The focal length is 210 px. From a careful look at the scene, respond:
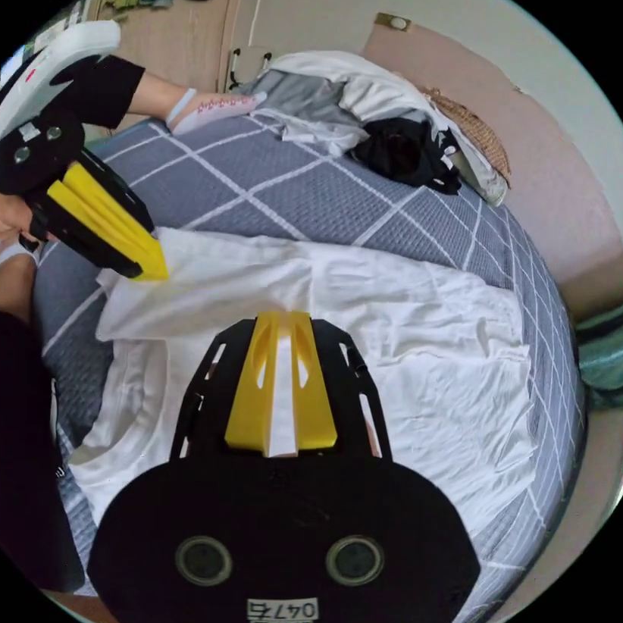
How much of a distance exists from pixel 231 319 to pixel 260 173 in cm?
29.1

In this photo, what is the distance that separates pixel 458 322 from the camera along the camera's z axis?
0.306m

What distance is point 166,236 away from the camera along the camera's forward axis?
0.213 metres

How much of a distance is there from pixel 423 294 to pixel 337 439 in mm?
296

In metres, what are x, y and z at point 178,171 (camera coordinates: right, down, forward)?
(-0.244, -0.266, 0.299)

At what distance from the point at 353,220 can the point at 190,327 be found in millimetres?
299

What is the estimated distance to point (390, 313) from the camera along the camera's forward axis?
278mm

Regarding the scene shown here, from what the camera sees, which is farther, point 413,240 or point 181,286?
point 413,240

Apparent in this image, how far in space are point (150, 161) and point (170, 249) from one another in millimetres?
304

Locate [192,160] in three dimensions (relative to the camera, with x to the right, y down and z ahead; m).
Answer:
(-0.231, -0.304, 0.318)

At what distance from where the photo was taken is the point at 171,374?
6.84 inches

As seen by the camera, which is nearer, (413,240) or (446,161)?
(413,240)

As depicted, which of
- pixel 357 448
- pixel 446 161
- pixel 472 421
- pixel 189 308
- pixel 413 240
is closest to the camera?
pixel 357 448

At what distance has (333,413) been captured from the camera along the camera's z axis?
68mm

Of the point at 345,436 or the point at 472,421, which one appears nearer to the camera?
the point at 345,436

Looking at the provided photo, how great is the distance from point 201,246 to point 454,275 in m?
0.402

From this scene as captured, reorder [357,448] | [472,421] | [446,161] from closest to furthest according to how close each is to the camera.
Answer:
1. [357,448]
2. [472,421]
3. [446,161]

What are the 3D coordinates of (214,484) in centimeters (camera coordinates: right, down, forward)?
(-2.4, 4.4, 3.9)

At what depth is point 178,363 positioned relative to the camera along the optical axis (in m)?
0.181

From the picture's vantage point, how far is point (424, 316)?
0.288 meters

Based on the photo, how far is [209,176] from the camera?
309mm

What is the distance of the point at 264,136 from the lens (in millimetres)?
397

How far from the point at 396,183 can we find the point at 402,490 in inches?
22.06
